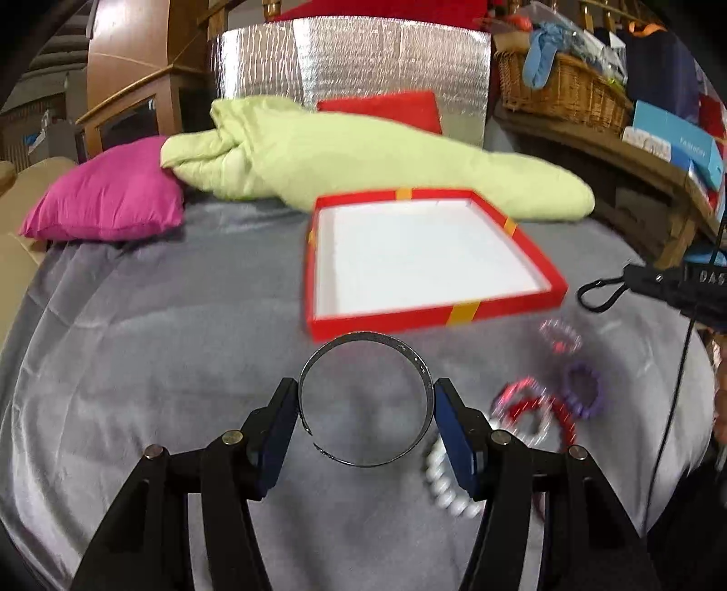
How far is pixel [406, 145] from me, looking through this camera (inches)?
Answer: about 15.4 in
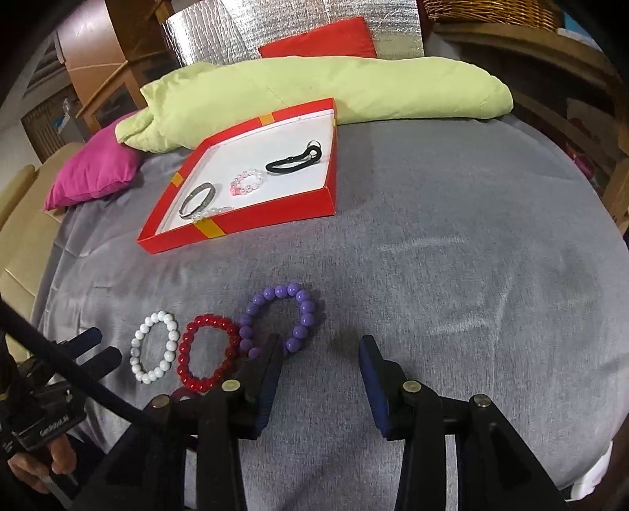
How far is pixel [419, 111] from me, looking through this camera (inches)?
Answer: about 11.9 in
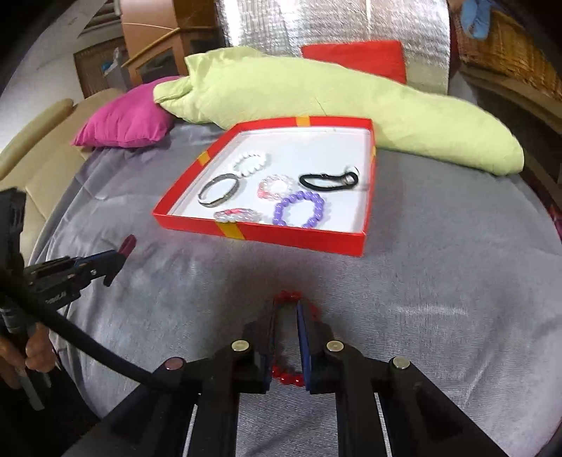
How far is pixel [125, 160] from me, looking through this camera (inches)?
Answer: about 19.7 in
